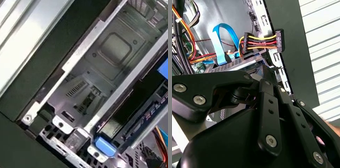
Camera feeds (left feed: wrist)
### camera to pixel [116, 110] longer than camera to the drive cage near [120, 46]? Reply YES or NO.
NO

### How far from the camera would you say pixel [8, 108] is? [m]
Somewhere near 0.193 m.

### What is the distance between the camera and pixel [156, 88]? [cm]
Roughly 19.0 cm.

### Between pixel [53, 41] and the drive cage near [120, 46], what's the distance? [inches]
About 7.0 in, straight-line.

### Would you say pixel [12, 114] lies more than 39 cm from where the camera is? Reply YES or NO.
NO

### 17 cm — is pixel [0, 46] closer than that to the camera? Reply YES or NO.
NO

